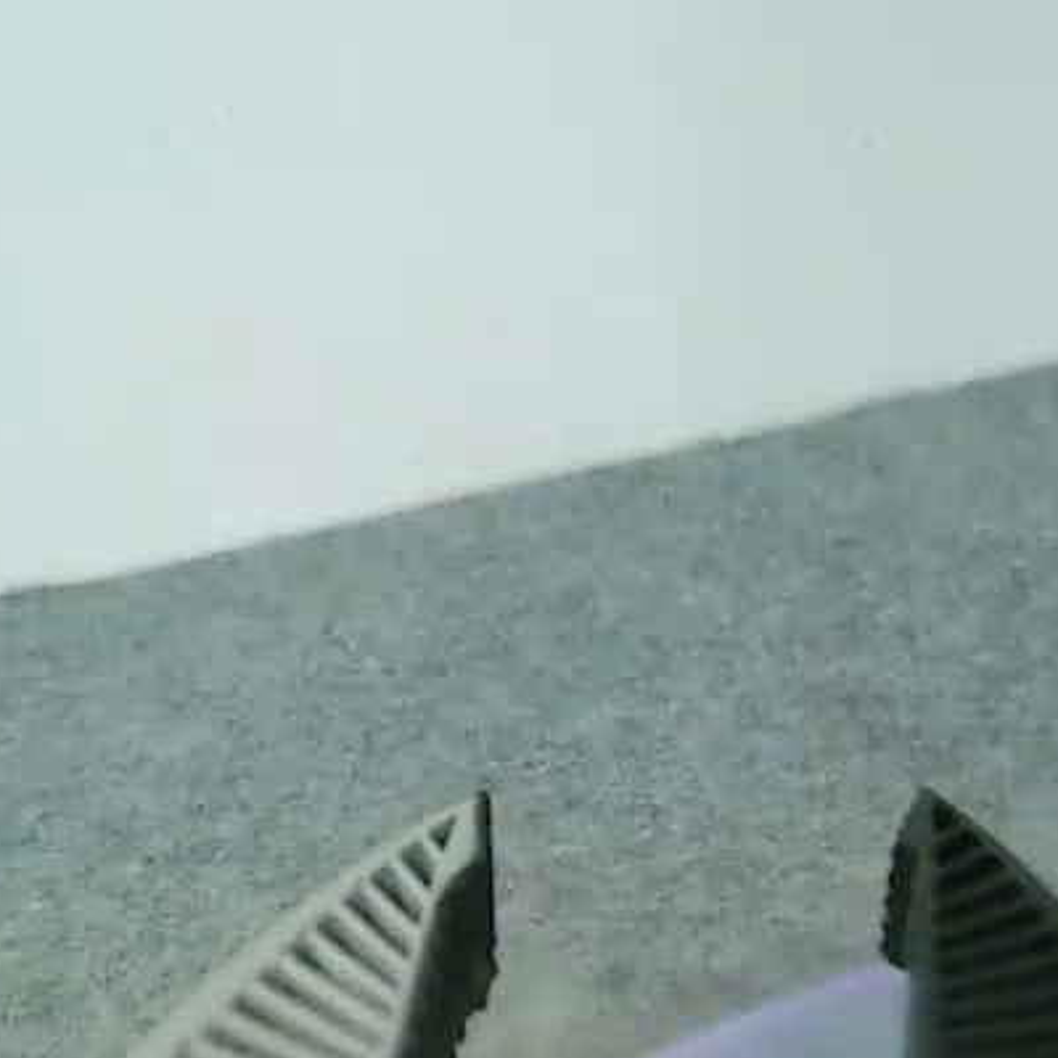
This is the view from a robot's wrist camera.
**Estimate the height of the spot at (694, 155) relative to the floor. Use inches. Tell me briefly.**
It's 5 inches up.

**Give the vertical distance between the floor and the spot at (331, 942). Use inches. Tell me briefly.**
It's 9 inches up.

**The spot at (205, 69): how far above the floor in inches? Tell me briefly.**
It's 7 inches up.

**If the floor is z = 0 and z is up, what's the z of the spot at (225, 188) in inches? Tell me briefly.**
Its height is 6 inches.

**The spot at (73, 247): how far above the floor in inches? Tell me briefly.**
Its height is 5 inches.

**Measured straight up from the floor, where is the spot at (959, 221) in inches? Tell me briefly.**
It's 3 inches up.

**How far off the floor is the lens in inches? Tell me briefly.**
It's 12 inches up.

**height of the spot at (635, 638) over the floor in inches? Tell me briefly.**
Its height is 0 inches.

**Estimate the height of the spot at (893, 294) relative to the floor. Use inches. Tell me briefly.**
It's 2 inches up.

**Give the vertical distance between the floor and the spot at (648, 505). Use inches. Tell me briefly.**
It's 0 inches up.

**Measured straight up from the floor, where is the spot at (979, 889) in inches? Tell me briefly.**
Its height is 9 inches.

